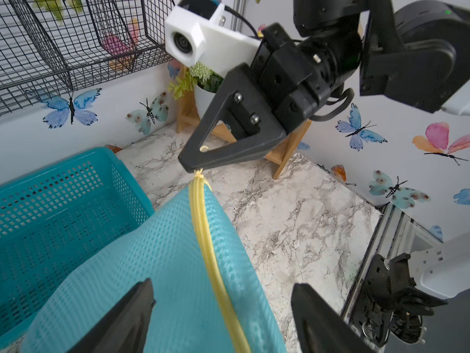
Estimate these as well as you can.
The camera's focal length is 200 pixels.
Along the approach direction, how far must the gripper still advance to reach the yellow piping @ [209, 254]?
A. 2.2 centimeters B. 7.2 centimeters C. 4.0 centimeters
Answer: A
